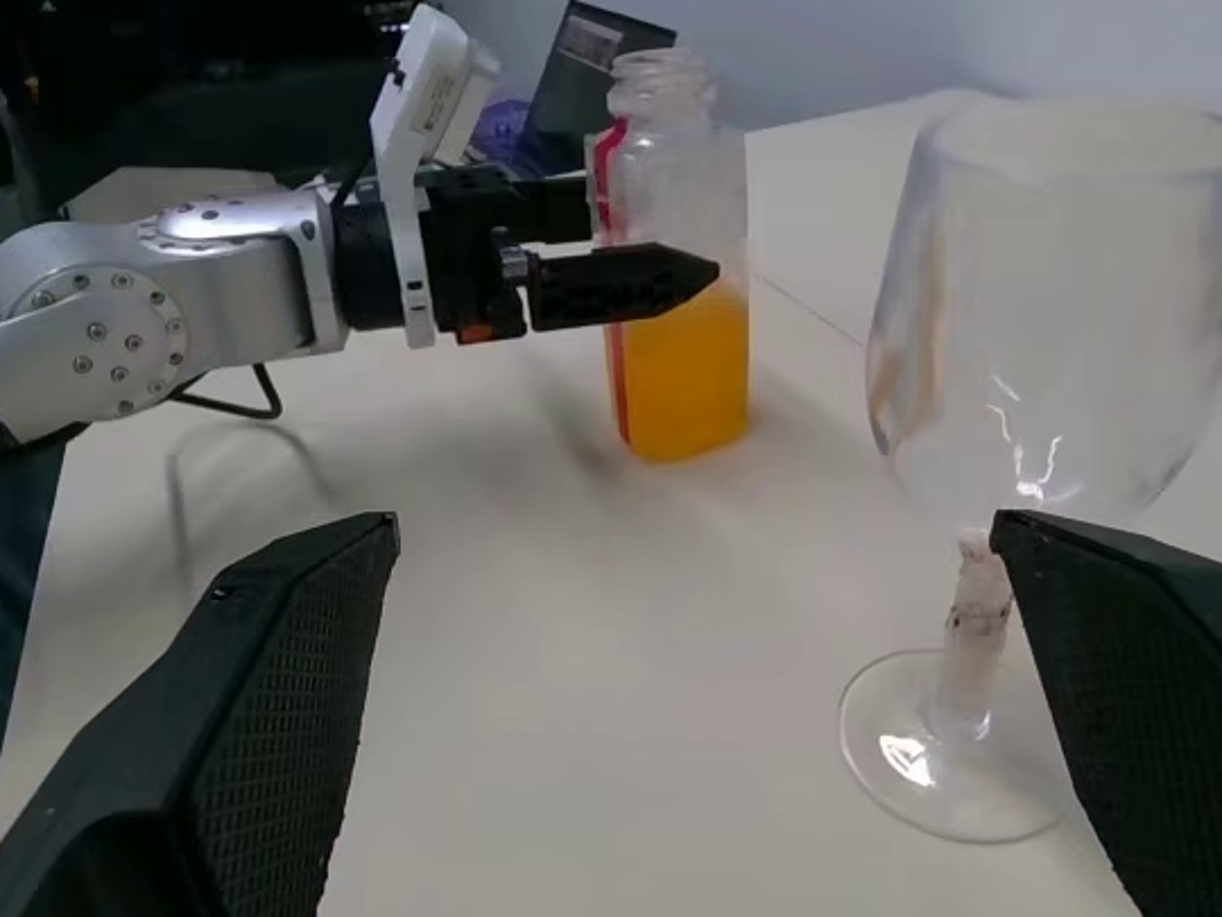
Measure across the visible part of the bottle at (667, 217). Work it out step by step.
Physical span ≈ 16.3 cm
Opposite edges: (665, 50), (672, 460)
Span in pixels = √((672 − 665)² + (460 − 50)²) = 410 px
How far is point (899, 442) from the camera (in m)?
0.185
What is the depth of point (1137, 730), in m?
0.077
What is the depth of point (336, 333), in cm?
33.4
